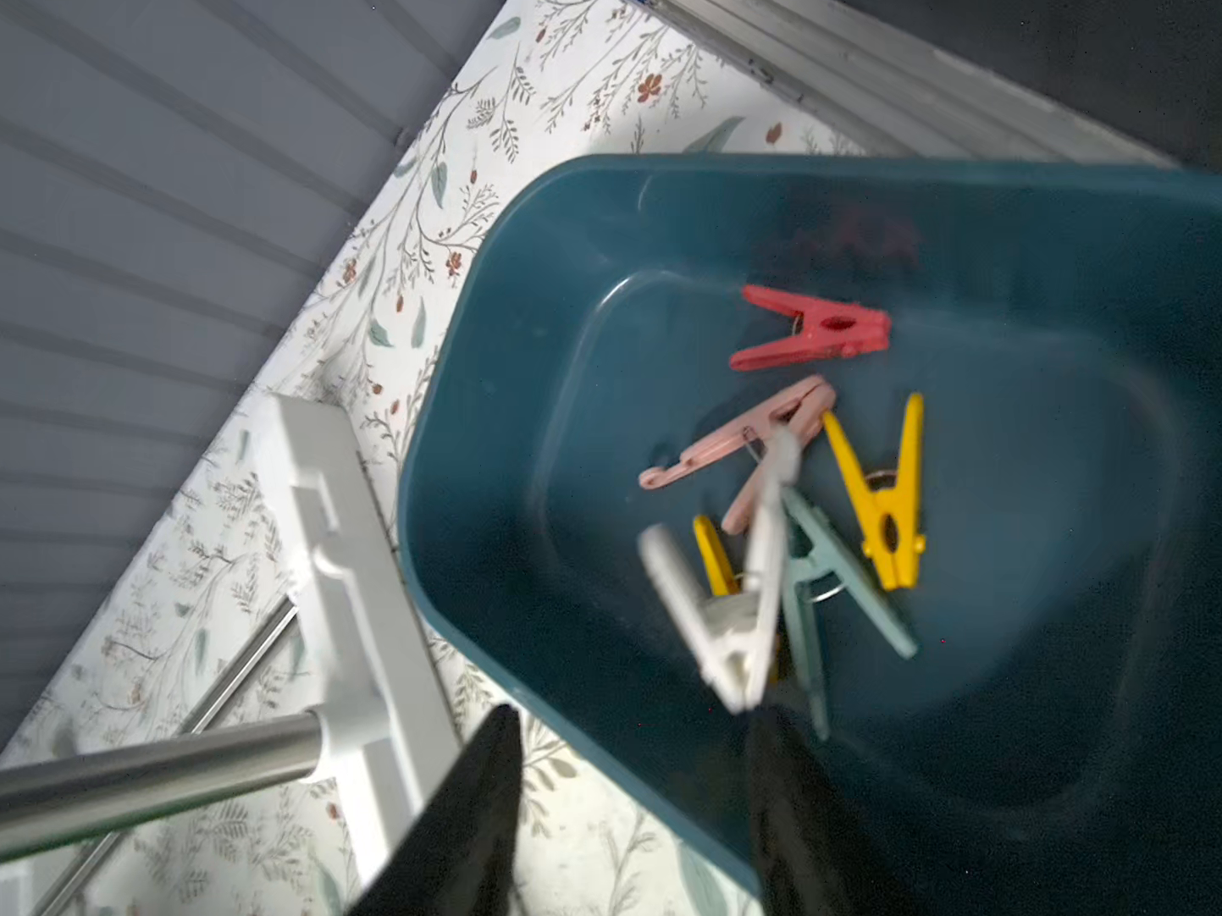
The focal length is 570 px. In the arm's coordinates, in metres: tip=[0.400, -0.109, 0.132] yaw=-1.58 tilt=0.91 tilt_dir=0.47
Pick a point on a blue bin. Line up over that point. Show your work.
Blue bin: pixel (470, 356)
Where the gripper would land: (811, 686)
Error right in the picture ≈ -0.114 m
Error up in the picture ≈ 0.111 m
Picture right, in the arm's axes = (cos(yaw), sin(yaw)) = (cos(-1.58), sin(-1.58)) = (-0.009, -1.000)
Picture up, in the arm's axes = (-sin(yaw), cos(yaw)) = (1.000, -0.009)
Move = error right × picture right + error up × picture up = -0.114 × (-0.009, -1.000) + 0.111 × (1.000, -0.009) = (0.112, 0.113) m
New position = tip + move = (0.400, -0.109) + (0.112, 0.113) = (0.512, 0.004) m
Distance to move = √(0.112² + 0.113²) = 0.159 m
Already lined up (within 0.02 m)? 0.159 ≥ 0.02, so no
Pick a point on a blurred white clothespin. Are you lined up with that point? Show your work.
Blurred white clothespin: pixel (733, 614)
Where the gripper would land: (811, 686)
Error right in the picture ≈ -0.013 m
Error up in the picture ≈ 0.020 m
Picture right, in the arm's axes = (cos(yaw), sin(yaw)) = (cos(-1.58), sin(-1.58)) = (-0.009, -1.000)
Picture up, in the arm's axes = (-sin(yaw), cos(yaw)) = (1.000, -0.009)
Move = error right × picture right + error up × picture up = -0.013 × (-0.009, -1.000) + 0.020 × (1.000, -0.009) = (0.020, 0.013) m
New position = tip + move = (0.400, -0.109) + (0.020, 0.013) = (0.420, -0.096) m
Distance to move = √(0.020² + 0.013²) = 0.024 m
Lined up (within 0.02 m)? 0.024 ≥ 0.02, so no
